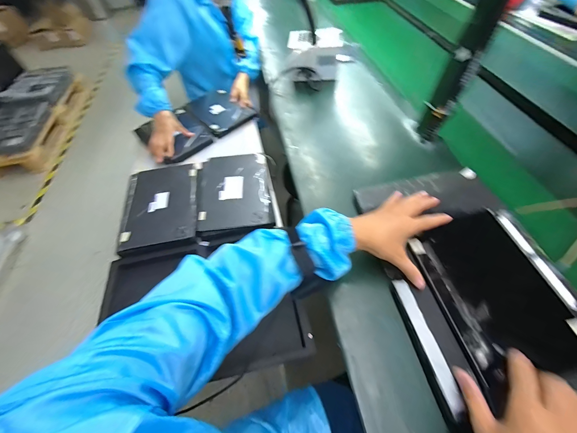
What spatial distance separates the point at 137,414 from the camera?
175 millimetres

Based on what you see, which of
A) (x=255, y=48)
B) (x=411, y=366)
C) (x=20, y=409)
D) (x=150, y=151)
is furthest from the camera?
(x=255, y=48)

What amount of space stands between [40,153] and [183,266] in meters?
1.959

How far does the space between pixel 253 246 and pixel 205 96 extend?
863 millimetres

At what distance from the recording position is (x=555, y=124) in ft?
2.027

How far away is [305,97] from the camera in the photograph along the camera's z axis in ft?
2.662

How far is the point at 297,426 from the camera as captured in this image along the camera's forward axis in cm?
46.8

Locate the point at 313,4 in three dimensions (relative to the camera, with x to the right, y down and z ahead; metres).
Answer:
(0.116, -0.988, 1.138)

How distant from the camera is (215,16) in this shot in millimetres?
877

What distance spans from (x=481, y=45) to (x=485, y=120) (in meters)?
0.666

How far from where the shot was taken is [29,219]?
1.354 meters

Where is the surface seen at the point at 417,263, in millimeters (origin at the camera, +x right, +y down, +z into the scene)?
(218, 79, 413)

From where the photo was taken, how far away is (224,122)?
880 millimetres

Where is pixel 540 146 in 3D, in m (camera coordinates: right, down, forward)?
(0.882, -0.245, 0.853)

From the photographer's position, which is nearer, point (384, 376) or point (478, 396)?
point (478, 396)

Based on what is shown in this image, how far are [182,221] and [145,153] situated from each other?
36.7 centimetres

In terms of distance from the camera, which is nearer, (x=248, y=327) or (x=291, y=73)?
(x=248, y=327)

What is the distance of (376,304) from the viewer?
430 mm

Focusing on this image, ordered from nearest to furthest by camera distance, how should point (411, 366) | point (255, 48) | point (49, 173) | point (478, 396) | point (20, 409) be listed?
point (20, 409) → point (478, 396) → point (411, 366) → point (255, 48) → point (49, 173)

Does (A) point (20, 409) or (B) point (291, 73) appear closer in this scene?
(A) point (20, 409)

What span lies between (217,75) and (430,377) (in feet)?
3.670

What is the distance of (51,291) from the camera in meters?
1.188

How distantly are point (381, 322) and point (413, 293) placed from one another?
0.073 meters
